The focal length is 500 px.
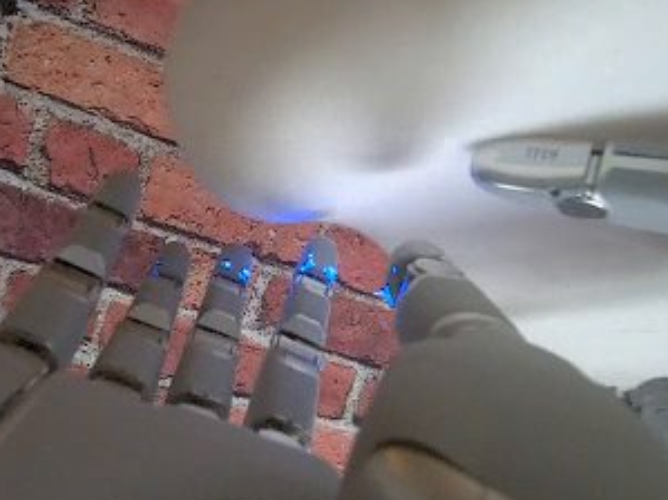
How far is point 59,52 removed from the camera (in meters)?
0.41

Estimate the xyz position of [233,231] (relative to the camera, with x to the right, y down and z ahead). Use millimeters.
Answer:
(-102, -17, 485)

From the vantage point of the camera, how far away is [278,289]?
50.8cm

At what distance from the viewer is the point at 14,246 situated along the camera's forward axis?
40.9 centimetres

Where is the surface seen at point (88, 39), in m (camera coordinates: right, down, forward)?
(-0.219, -0.173, 0.421)

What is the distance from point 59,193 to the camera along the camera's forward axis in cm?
42.1

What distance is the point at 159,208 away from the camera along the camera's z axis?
0.46 m

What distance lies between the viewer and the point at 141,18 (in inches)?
17.20

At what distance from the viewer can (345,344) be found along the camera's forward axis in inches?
21.54

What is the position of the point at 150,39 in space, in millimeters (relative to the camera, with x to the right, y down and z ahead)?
(-168, -177, 441)

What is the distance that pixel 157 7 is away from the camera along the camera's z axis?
1.447 ft

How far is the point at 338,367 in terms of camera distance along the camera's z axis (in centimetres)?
54.7
